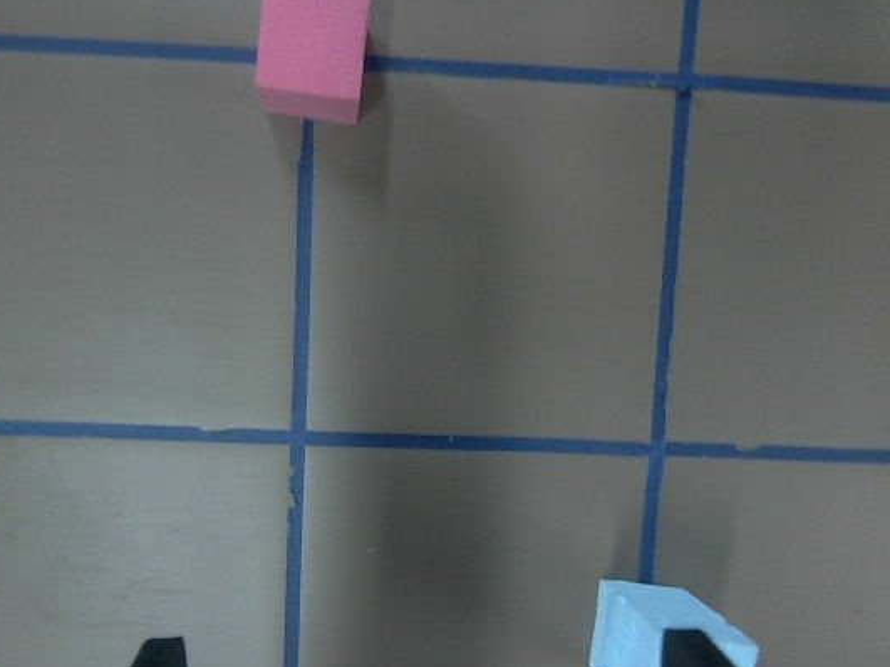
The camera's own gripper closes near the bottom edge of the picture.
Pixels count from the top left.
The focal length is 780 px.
[INFO] approach-axis distance from fingertips to the dark pink foam cube at (314,24): 297 mm.
[INFO] the dark pink foam cube at (314,24) L/R of the jaws: Left.
[INFO] vertical aim offset for the dark pink foam cube at (314,24), gripper frame: Up 218 mm.
